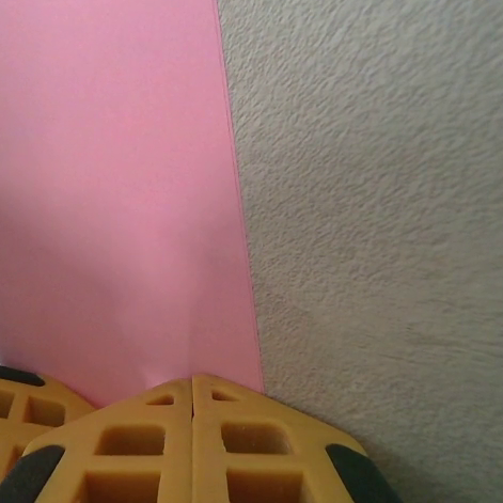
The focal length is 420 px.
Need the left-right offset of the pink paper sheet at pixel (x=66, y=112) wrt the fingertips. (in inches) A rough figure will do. 1 in to the left
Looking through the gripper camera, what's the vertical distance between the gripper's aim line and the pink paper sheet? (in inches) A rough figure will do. 2 in up
